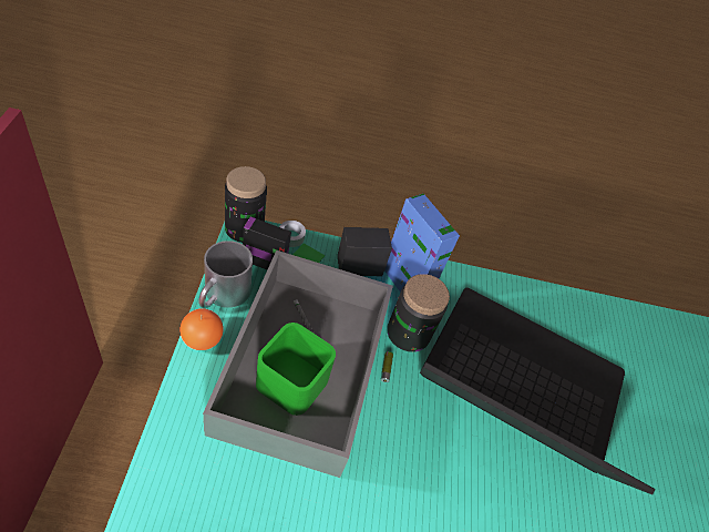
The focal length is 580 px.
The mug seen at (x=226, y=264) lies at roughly 97.8 cm from the camera.
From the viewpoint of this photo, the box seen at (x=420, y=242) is 93.0 cm away.
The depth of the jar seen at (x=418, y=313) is 87.9 cm.
